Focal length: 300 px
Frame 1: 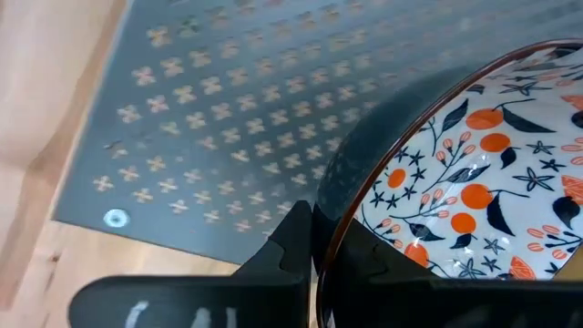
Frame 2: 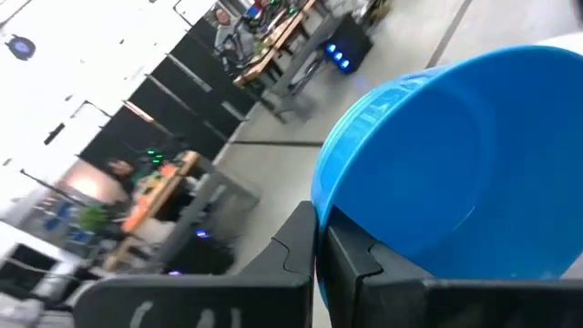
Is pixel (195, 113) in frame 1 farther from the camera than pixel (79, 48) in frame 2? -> No.
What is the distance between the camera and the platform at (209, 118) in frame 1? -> 12.3 cm.
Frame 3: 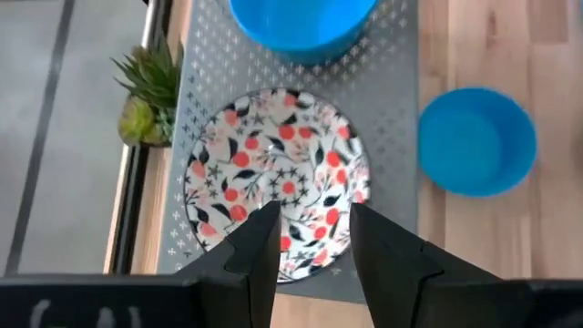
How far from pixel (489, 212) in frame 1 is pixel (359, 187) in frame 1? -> 9.7 cm.
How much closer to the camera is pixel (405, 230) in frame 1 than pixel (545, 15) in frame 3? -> 23.1 cm.
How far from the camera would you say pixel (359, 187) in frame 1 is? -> 7.3 cm.
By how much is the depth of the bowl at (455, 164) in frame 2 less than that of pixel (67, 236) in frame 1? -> 10.4 cm.
